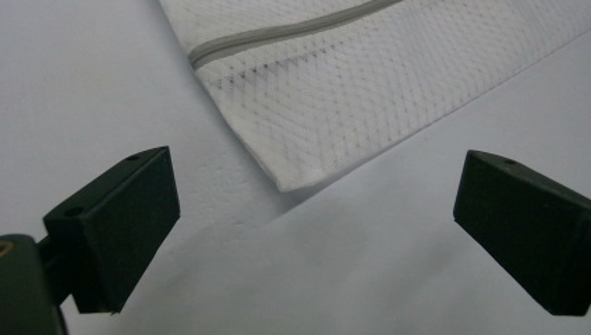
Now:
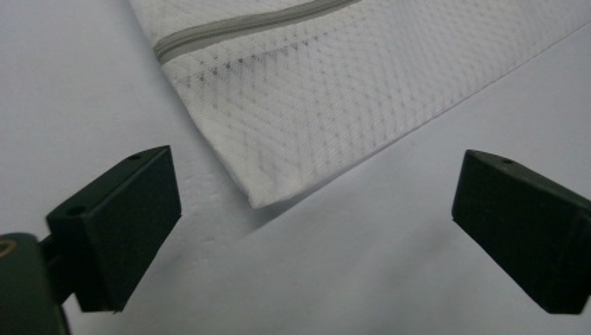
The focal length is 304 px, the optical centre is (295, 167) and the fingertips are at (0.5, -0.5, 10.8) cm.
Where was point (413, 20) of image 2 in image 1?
[422, 29]
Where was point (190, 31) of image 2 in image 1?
[220, 40]
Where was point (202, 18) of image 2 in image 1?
[231, 30]
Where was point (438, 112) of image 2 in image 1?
[449, 110]
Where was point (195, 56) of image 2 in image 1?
[226, 62]
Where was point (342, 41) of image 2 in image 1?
[356, 48]
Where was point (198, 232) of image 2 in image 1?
[229, 216]
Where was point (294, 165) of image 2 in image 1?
[316, 156]
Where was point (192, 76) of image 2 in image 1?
[223, 79]
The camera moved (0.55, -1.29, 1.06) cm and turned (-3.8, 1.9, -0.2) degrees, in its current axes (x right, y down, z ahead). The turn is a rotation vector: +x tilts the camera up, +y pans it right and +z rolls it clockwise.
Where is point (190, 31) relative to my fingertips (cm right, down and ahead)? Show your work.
In image 1: (220, 40)
Lens distortion: small, but there's too little parallax to triangulate reliably
Estimated depth ≈ 14.1 cm
Right of the camera = (x - centre x) × depth / focal length = (190 - 295) × 14.1 / 304 = -4.9 cm
Down from the camera = (y - centre y) × depth / focal length = (31 - 167) × 14.1 / 304 = -6.3 cm
Offset = (right, down, depth) - fingertips = (-4.9, -6.3, 14.1) - (0.5, -0.5, 10.8) = (-5.4, -5.8, 3.3) cm
Between the fingers? no
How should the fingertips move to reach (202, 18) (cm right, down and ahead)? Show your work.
In image 1: (231, 30)
Lens distortion: small
Without the rotation = (231, 30) rotated by (3.8, -1.9, 0.2) degrees = (219, 4)
Disparity in x = 219 - 202 = 17 px
Pixels from centre = 219 - 295 = -76 px
Depth = (focal length × move right - pixels from centre × move ahead) / disparity = (304 × 0.55 - (-76) × 1.06) / 17 = (167.2 - (-80.56)) / 17 = 247.76 / 17 = 14.6 cm
Right of the camera = (x - centre x) × depth / focal length = (202 - 295) × 14.6 / 304 = -4.5 cm
Down from the camera = (y - centre y) × depth / focal length = (18 - 167) × 14.6 / 304 = -7.2 cm
Offset = (right, down, depth) - fingertips = (-4.5, -7.2, 14.6) - (0.5, -0.5, 10.8) = (-5.0, -6.7, 3.8) cm
Between the fingers? no
